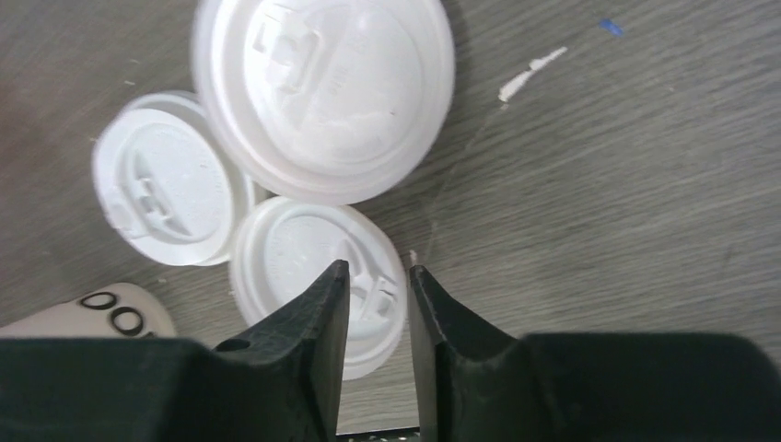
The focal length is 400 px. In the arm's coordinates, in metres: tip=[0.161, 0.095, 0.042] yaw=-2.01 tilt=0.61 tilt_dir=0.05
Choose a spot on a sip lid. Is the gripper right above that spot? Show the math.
Sip lid: at (177, 195)
Where the gripper would land: (403, 240)
Gap right in the picture: about -0.108 m
Gap up in the picture: about 0.017 m
Picture right, in the arm's axes = (cos(yaw), sin(yaw)) = (cos(-2.01), sin(-2.01)) = (-0.425, -0.905)
Picture up, in the arm's axes = (-sin(yaw), cos(yaw)) = (0.905, -0.425)
Move = gap right * picture right + gap up * picture up = -0.108 * (-0.425, -0.905) + 0.017 * (0.905, -0.425) = (0.061, 0.091) m
New position = tip + move = (0.161, 0.095) + (0.061, 0.091) = (0.222, 0.186) m
Length of the move = sqrt(0.061^2 + 0.091^2) = 0.110 m
Lined up (within 0.02 m)? 0.110 >= 0.02, so no
